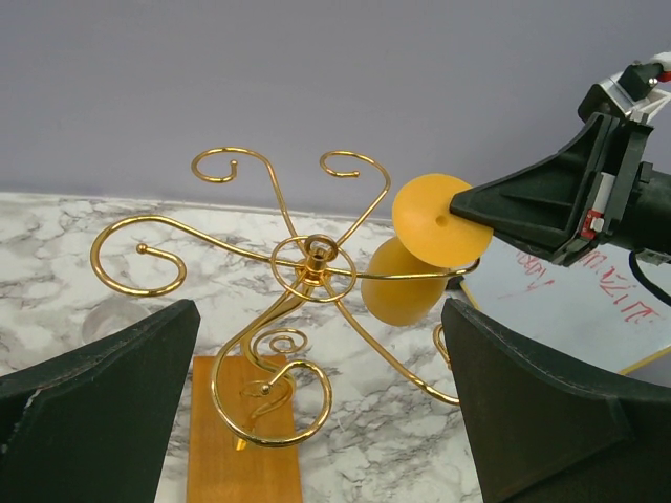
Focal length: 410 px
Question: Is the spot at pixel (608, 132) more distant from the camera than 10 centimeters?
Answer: Yes.

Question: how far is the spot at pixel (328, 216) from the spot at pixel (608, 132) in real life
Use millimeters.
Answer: 576 millimeters.

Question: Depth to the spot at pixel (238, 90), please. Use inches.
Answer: 23.6 inches.

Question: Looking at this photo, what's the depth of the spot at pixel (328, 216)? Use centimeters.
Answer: 81.9 centimeters.

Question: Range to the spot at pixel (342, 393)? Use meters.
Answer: 0.565 meters.

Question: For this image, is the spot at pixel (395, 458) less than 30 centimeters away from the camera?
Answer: No.

